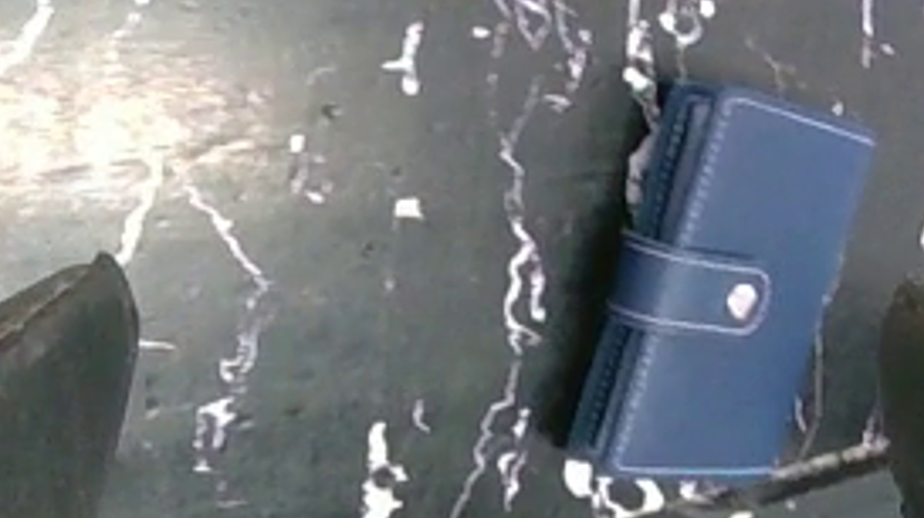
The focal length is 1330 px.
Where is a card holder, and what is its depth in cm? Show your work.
Position in the image: (753, 174)
Edge pixels: (669, 474), (776, 99)
Span in pixels = sqrt((776 - 669)**2 + (474 - 99)**2) = 390 px
Physical span ~ 10.1 cm
Distance = focal length * physical span / span in pixels = 1330 * 10.1 / 390 = 34.4 cm
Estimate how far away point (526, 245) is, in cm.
32.6
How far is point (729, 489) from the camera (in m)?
0.402
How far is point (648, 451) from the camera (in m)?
0.338
